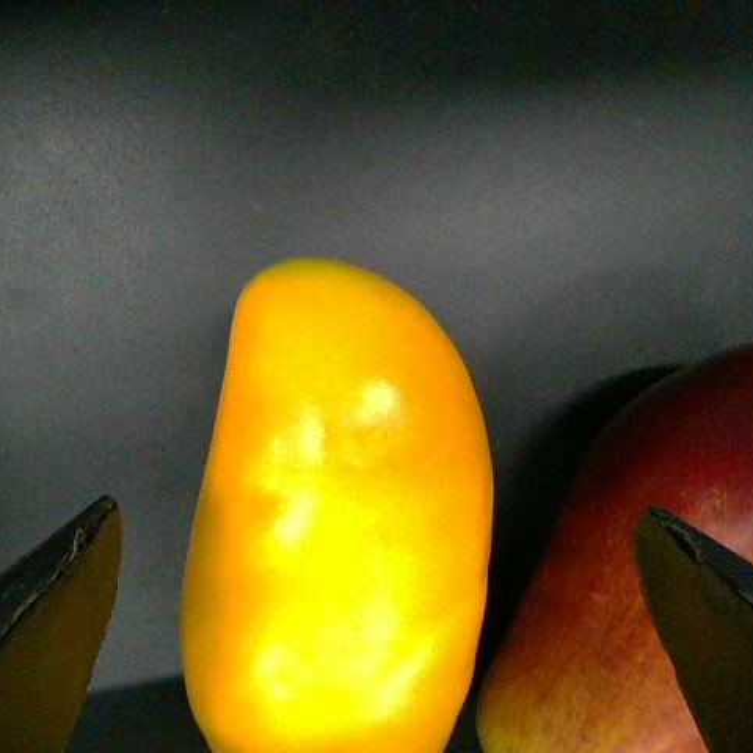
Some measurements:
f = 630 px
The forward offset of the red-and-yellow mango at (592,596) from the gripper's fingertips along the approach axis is 1 cm.
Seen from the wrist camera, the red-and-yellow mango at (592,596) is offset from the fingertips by 5 cm to the right.
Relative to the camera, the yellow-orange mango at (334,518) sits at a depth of 10 cm.
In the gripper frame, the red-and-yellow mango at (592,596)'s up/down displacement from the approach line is 3 cm down.
